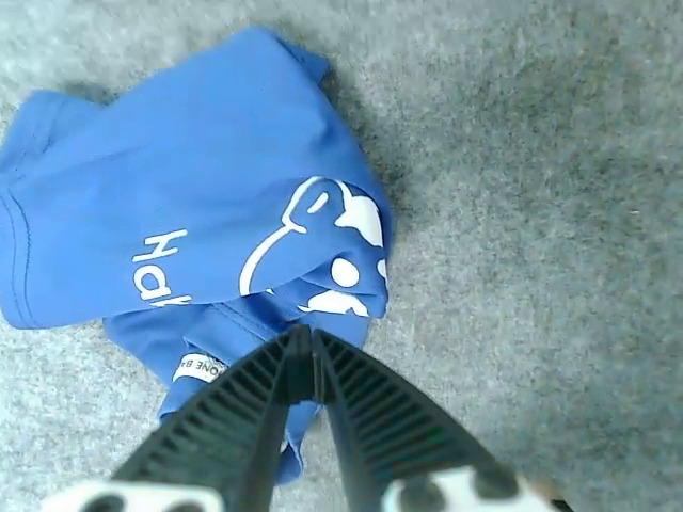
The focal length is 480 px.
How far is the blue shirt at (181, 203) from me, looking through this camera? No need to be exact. 20 cm
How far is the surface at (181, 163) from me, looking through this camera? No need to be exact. 20 cm
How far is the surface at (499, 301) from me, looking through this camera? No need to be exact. 23 cm
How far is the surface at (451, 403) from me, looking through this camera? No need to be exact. 24 cm
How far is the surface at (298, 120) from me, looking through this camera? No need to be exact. 19 cm
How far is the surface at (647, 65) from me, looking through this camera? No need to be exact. 21 cm
